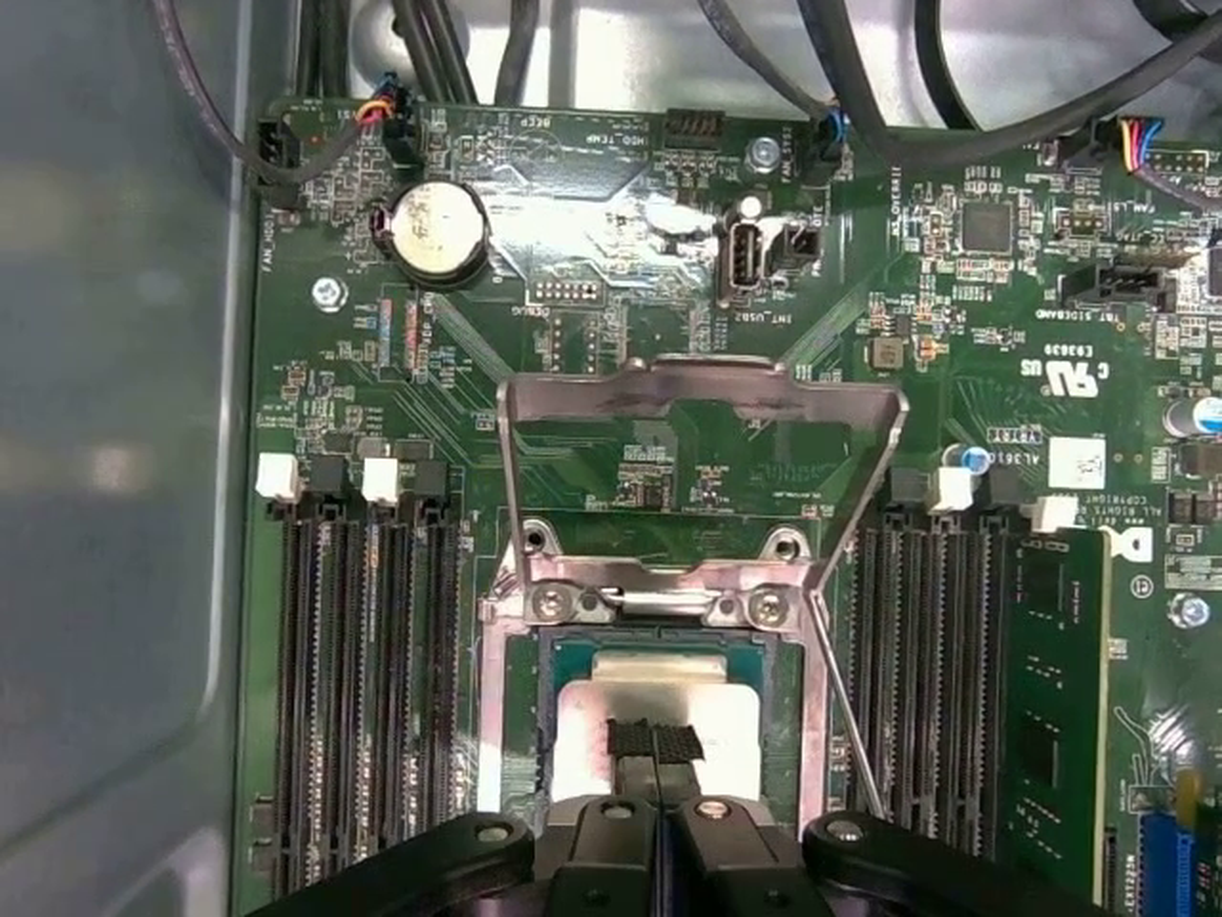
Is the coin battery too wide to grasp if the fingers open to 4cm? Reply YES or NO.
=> NO
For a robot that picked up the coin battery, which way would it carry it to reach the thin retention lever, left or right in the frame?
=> right
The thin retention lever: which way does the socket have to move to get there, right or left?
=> right
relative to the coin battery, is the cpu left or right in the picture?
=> right
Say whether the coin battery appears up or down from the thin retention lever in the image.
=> up
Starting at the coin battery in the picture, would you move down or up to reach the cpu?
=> down
